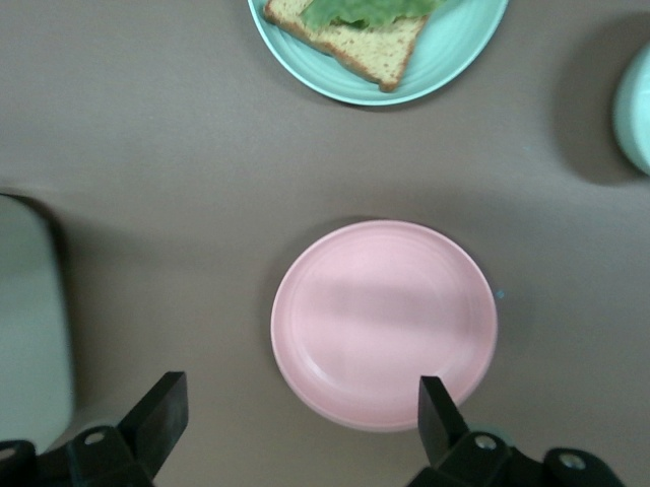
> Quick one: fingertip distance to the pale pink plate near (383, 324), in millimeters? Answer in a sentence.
The straight-line distance between the gripper tips and the pale pink plate is 217 mm.
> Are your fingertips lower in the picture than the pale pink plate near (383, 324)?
Yes.
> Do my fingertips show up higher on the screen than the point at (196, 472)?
Yes.
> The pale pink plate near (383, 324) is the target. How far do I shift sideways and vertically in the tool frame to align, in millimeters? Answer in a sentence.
The in-plane displacement from the gripper axis to the pale pink plate near (383, 324) amounts to 62 mm to the right and 28 mm down.
